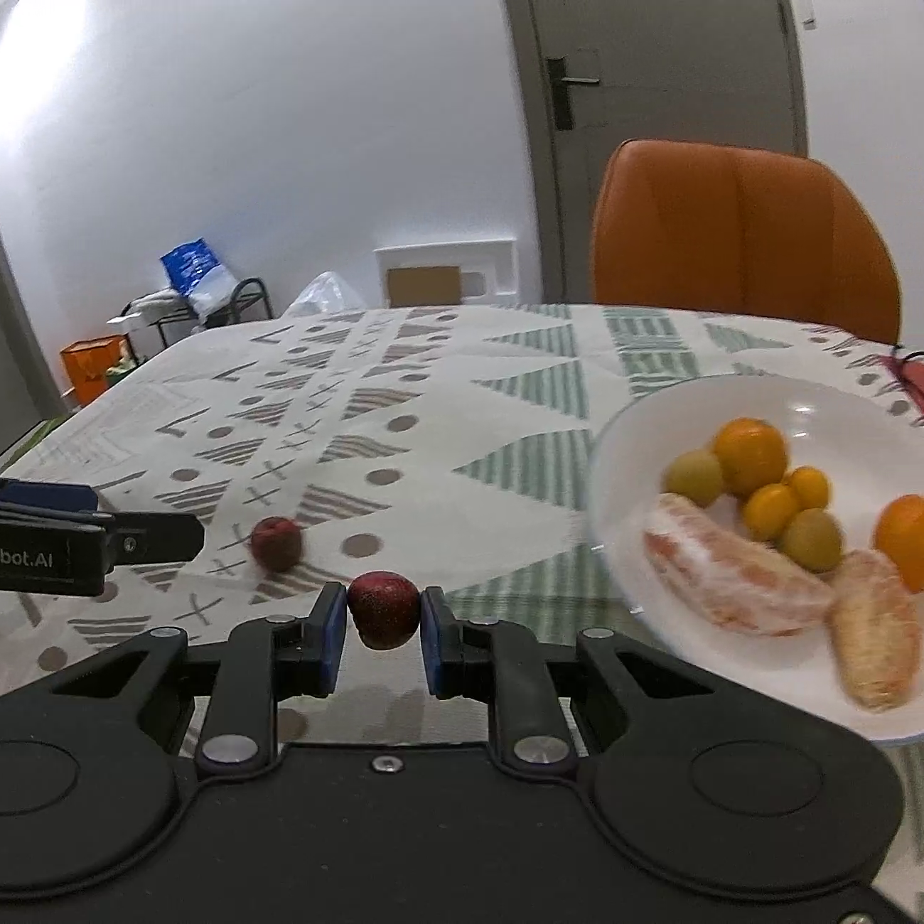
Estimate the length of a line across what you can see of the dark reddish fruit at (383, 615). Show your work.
Physical size: about 2.0 cm
Edges: (383, 571), (383, 649)
Size in pixels = 649 - 571 = 78 px
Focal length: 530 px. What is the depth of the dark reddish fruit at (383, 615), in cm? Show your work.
Depth = focal length * physical size / size in pixels = 530 * 2.0 / 78 = 13.6 cm
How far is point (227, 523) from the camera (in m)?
0.268
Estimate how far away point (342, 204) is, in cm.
160.9
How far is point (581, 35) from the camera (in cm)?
104.5
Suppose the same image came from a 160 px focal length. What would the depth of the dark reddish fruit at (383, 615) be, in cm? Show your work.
Depth = focal length * physical size / size in pixels = 160 * 2.0 / 78 = 4.1 cm
